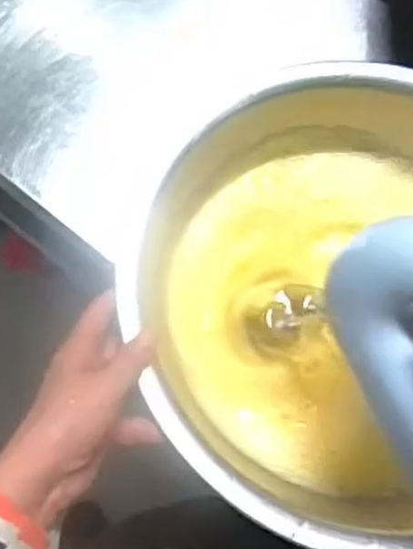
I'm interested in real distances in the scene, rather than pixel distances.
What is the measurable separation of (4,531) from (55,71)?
16.77 inches

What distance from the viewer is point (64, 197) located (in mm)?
619

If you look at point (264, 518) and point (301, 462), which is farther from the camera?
point (301, 462)

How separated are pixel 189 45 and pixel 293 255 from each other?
24.4 cm

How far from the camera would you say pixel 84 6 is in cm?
67.2

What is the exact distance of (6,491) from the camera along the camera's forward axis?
398mm

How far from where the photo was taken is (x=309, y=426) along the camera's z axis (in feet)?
1.792

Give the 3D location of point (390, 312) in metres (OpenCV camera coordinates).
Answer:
(0.102, 0.020, 0.407)

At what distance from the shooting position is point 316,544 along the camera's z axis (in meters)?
0.459

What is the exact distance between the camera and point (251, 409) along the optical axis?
54.0cm

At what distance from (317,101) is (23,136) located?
10.64 inches

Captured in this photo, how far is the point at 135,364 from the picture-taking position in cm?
46.1

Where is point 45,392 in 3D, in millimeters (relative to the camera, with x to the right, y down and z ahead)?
(-99, 72, 439)

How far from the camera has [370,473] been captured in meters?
0.551

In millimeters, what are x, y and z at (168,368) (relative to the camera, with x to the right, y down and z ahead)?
(-29, 69, 542)

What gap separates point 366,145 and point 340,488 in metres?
0.272

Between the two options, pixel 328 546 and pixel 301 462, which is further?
pixel 301 462

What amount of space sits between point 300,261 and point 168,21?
0.937 feet

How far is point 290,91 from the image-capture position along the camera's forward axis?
554 mm

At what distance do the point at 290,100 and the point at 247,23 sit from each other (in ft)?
0.552
